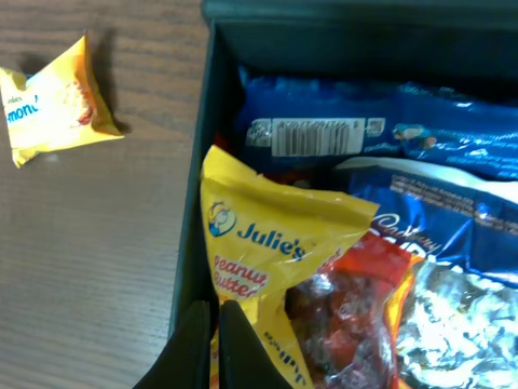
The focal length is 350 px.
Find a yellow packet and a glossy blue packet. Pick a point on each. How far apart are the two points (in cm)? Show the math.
Yellow packet: pixel (59, 119), depth: about 20.0 cm
Glossy blue packet: pixel (479, 232), depth: about 13.8 cm
Offset in the image plane: about 20.3 cm
Depth offset = 20.0 - 13.8 = 6.2 cm
Straight-line distance = sqrt(offset in the image plane^2 + depth offset^2) = sqrt(20.3^2 + 6.2^2) = 21.2 cm
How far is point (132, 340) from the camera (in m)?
0.22
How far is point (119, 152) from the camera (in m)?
0.22
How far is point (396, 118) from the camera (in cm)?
13.3
